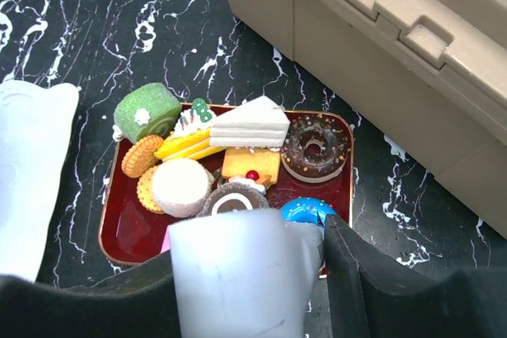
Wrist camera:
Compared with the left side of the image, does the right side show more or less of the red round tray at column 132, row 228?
less
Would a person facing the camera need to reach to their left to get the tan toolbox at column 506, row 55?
yes
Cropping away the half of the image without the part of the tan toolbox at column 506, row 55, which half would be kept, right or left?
right
